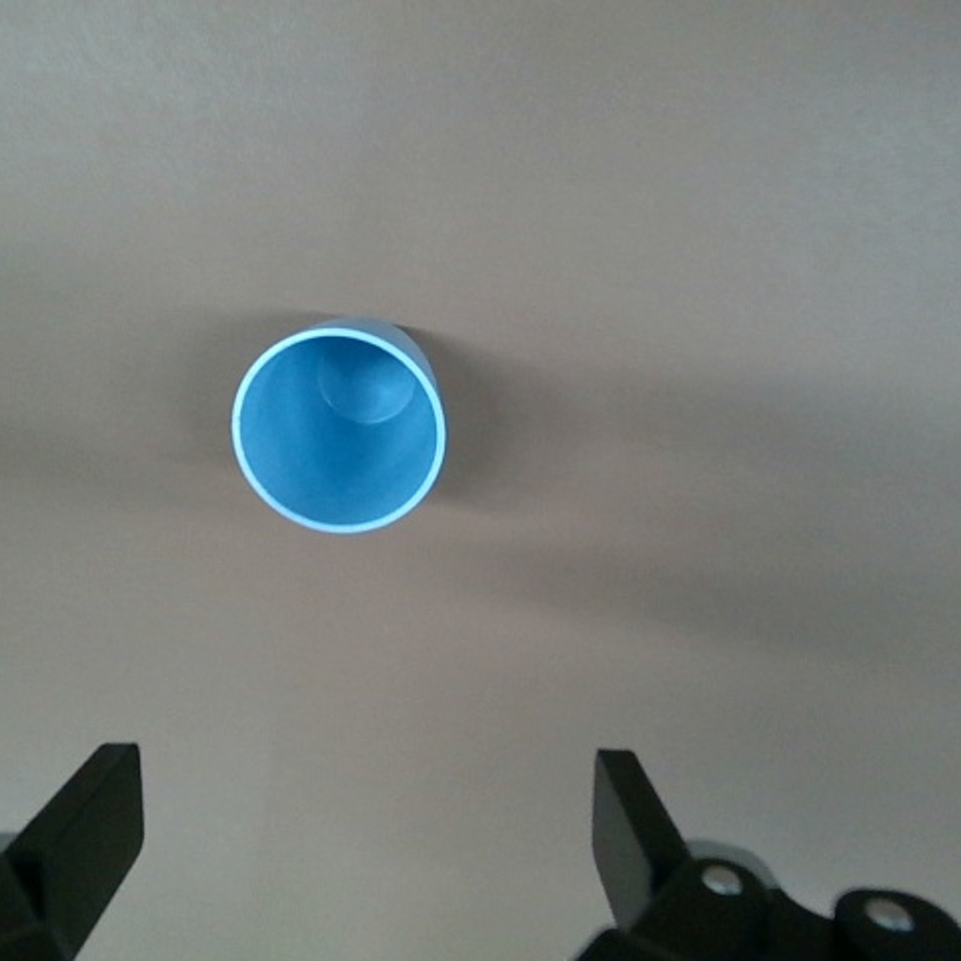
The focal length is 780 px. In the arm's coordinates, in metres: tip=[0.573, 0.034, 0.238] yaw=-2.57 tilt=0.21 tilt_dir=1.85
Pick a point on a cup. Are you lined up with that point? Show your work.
Cup: at (337, 425)
Spot straight below the gripper: (427, 452)
Offset right in the picture: about -0.044 m
Offset up in the picture: about 0.016 m
Picture right, in the arm's axes = (cos(yaw), sin(yaw)) = (cos(-2.57), sin(-2.57)) = (-0.841, -0.541)
Picture up, in the arm's axes = (-sin(yaw), cos(yaw)) = (0.541, -0.841)
Move = offset right * picture right + offset up * picture up = -0.044 * (-0.841, -0.541) + 0.016 * (0.541, -0.841) = (0.046, 0.010) m
New position = tip + move = (0.573, 0.034) + (0.046, 0.010) = (0.619, 0.044) m
Length of the move = sqrt(0.046^2 + 0.010^2) = 0.047 m
Lined up (within 0.02 m)? 0.047 >= 0.02, so no
